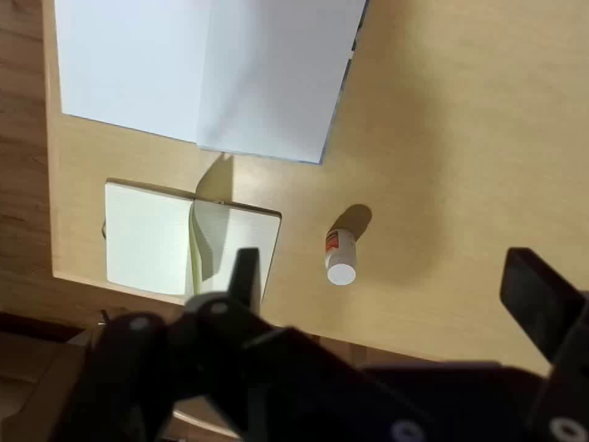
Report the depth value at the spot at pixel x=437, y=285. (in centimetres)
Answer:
81.7 centimetres
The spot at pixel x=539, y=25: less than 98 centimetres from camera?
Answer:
yes
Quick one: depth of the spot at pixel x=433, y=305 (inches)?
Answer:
33.2 inches
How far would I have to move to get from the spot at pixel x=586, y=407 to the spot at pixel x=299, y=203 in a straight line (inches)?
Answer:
26.0 inches
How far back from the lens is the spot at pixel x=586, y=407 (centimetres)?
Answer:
7.4 centimetres
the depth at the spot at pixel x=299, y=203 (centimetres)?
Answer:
73.0 centimetres
